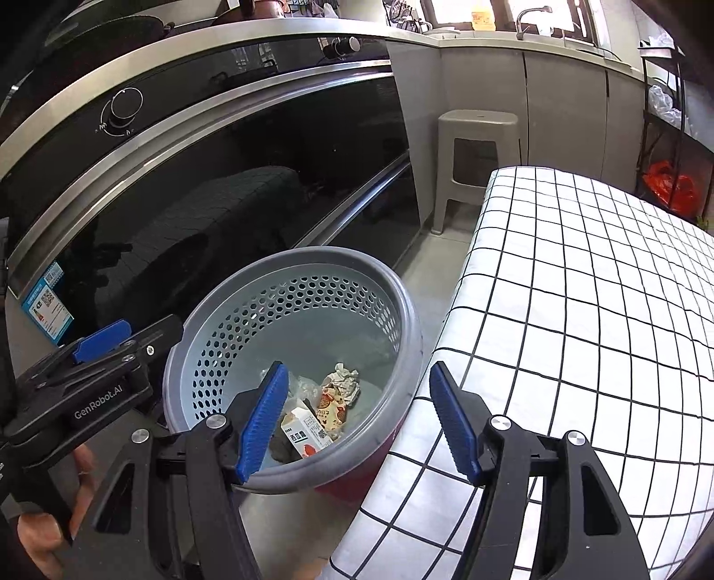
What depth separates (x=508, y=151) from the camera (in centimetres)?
68.1

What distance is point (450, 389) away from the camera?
9.5 centimetres

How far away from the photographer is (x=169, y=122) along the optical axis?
21.4 cm

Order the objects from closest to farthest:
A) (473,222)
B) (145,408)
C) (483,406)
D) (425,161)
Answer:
(483,406) → (145,408) → (425,161) → (473,222)

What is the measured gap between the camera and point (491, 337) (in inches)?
8.17

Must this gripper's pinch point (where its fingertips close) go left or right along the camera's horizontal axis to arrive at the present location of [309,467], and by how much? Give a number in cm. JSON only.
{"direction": "left", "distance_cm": 3.2}

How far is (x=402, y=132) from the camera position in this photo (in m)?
0.662

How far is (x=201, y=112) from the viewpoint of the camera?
0.242 m

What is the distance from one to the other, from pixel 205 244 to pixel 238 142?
15.3 centimetres

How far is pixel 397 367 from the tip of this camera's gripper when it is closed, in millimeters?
64

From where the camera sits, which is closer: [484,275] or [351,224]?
[484,275]

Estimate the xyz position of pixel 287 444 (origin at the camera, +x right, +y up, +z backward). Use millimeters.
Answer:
(-97, -192, -332)

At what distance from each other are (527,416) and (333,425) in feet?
0.992

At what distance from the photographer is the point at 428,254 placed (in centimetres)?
95.5

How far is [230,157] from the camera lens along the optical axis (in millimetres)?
311

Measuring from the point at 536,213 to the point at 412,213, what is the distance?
562mm

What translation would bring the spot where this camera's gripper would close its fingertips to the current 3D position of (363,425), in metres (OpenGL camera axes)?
(0.002, -0.041, -0.034)

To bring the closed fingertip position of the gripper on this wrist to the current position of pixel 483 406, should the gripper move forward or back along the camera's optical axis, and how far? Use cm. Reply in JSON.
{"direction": "back", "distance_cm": 4.5}

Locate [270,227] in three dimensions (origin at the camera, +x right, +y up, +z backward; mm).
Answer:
(-142, 124, -415)

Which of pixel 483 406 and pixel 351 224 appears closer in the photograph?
pixel 483 406

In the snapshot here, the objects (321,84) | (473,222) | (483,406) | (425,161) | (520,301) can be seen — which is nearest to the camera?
(483,406)

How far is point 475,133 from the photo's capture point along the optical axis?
2.276ft

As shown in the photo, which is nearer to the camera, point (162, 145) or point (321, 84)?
point (162, 145)

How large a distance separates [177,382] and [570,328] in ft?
1.257

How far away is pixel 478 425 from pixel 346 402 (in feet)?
1.219

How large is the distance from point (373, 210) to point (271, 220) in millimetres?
314

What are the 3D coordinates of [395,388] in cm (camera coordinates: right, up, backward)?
(2.5, -5.7, -17.7)
